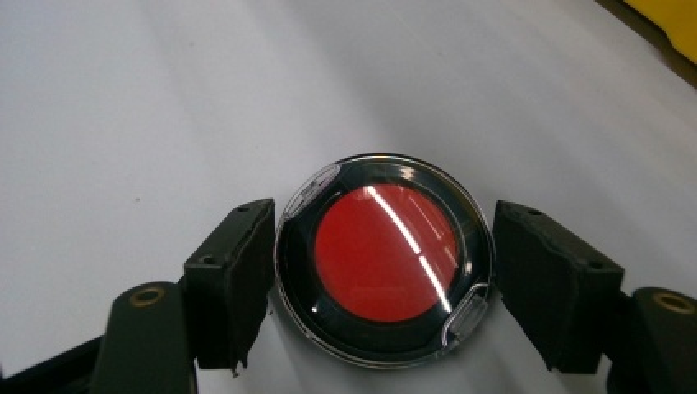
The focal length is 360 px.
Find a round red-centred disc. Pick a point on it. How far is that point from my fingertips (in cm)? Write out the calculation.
Where the fingertips would meet: pixel (376, 217), depth ≈ 11.2 cm
Round red-centred disc: pixel (385, 245), depth ≈ 8.6 cm
Forward = object depth - fingertip depth = 8.6 - 11.2 = -2.6 cm
Right of the fingertips ≈ 0.0 cm
Down from the fingertips ≈ 0.5 cm
Distance = √(forward² + right² + down²) = √((-2.6)² + 0.0² + 0.5²) = 2.6 cm
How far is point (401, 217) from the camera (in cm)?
8.8
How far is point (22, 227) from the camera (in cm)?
11.9
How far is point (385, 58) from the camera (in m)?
0.145
